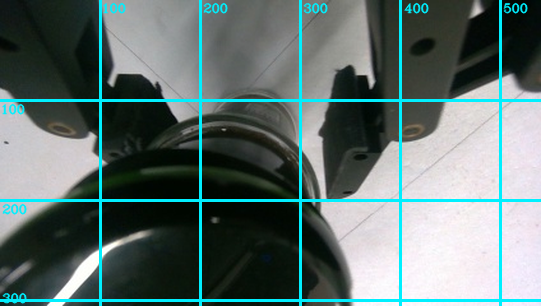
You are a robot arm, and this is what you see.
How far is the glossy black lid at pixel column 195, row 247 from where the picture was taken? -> 51 millimetres
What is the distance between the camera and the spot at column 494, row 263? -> 154 millimetres
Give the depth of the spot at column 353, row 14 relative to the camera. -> 118 millimetres
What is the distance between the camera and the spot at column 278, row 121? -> 104 millimetres
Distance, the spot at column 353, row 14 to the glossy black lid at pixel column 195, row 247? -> 114 millimetres
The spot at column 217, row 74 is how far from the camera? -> 127 millimetres
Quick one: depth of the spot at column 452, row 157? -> 137 millimetres
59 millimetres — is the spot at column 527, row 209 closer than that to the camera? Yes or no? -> No
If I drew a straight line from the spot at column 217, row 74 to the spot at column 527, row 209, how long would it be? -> 174 millimetres
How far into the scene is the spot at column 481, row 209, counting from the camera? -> 146 millimetres
